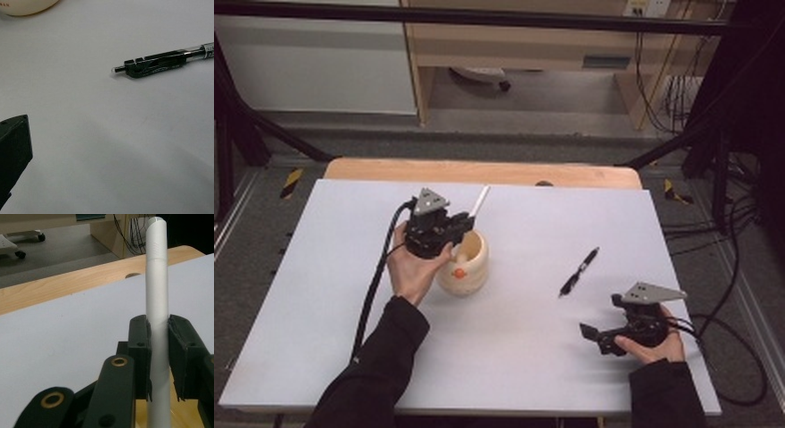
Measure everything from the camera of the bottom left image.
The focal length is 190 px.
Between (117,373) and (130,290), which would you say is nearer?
(117,373)

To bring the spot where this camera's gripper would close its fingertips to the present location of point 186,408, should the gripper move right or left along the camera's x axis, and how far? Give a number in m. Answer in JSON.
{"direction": "right", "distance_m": 0.057}

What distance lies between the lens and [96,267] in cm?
43.5

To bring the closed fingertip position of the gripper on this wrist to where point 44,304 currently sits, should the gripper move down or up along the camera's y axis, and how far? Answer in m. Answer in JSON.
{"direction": "up", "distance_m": 0.033}

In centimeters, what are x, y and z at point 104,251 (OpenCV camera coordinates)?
(-1.5, -62.2, 174.0)

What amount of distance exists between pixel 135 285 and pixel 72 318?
0.135 m

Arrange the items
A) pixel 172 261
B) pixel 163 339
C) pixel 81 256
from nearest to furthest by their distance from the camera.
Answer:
pixel 163 339, pixel 172 261, pixel 81 256

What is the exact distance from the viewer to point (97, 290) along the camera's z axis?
0.344m

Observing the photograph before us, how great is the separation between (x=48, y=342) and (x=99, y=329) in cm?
6.8

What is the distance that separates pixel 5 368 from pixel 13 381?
22 millimetres

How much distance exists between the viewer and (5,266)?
4.994ft

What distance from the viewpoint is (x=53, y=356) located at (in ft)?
0.822

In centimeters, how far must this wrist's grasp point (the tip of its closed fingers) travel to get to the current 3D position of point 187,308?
23.1

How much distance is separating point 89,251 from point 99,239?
241 millimetres

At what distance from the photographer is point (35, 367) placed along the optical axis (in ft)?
0.790

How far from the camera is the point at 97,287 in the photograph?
349 millimetres

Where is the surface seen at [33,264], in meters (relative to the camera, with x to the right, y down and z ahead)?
(-0.541, -0.425, 1.552)

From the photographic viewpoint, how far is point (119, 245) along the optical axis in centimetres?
161.6

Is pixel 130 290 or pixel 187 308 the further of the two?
pixel 130 290

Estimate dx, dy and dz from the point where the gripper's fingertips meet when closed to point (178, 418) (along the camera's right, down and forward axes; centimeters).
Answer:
(4.4, 9.3, 7.8)

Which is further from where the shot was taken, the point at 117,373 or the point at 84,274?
the point at 84,274

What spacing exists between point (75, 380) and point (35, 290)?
21.4 centimetres

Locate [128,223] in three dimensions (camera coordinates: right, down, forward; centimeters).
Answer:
(17.0, -75.5, 148.2)

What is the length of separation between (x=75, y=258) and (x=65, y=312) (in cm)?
141.7

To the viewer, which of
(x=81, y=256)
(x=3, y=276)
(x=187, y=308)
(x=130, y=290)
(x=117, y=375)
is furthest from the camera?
(x=81, y=256)

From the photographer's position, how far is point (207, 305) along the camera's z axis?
0.320m

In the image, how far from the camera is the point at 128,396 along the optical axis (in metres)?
0.053
